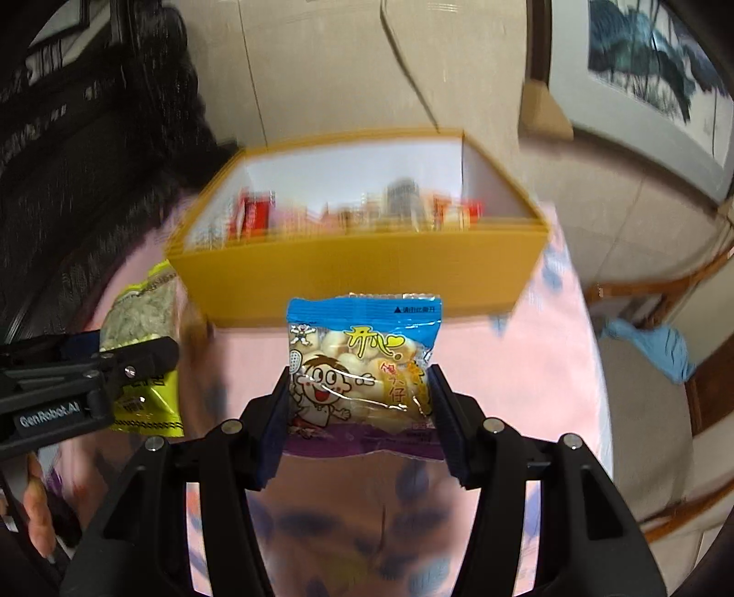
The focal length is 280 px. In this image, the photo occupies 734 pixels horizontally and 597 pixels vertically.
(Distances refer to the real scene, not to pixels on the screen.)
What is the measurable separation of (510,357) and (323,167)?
0.339 m

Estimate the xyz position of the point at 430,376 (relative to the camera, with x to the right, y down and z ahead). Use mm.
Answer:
(26, 30, 108)

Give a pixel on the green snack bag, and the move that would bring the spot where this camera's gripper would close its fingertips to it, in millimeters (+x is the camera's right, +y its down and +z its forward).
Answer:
[141, 321], offset (-128, -25, -5)

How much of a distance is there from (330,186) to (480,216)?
0.218 m

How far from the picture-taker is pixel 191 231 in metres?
0.244

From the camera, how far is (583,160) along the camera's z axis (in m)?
0.360

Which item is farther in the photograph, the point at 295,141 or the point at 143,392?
the point at 295,141

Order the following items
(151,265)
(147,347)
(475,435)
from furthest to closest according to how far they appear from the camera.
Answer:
(151,265) → (147,347) → (475,435)

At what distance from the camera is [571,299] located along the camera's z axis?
0.896 feet

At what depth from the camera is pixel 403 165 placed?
353mm

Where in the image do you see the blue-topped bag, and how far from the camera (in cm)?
(362,362), 11.3 cm

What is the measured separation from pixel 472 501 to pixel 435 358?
13.3 centimetres

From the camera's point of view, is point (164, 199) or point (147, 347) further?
point (164, 199)

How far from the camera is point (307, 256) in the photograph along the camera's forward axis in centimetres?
19.9

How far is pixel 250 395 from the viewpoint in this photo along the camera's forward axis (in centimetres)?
23.8

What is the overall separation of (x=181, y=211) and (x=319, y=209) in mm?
317

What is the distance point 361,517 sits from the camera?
166 millimetres

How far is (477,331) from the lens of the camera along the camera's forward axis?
263 mm

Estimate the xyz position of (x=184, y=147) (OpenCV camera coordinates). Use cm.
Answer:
(-35.7, -30.4, 41.4)

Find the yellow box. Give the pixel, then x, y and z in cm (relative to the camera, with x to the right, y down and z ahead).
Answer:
(358, 275), at (-0.4, -2.0, 21.8)
